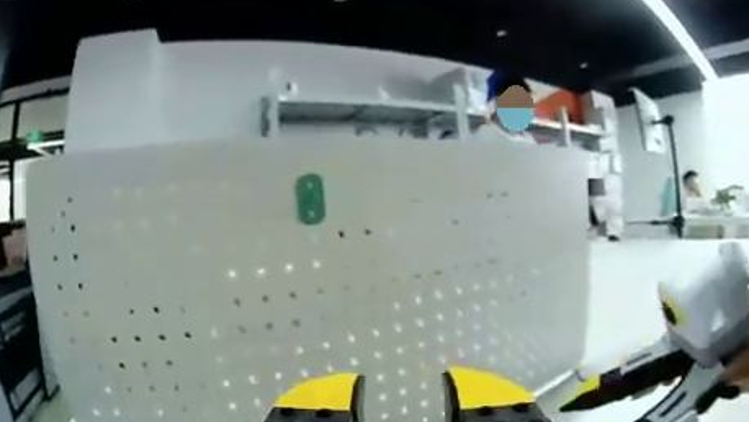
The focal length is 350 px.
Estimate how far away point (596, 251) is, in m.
1.504
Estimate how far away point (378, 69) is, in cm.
305.9
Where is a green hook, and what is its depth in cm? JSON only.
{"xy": [309, 198], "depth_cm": 30.6}
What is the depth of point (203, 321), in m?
0.260
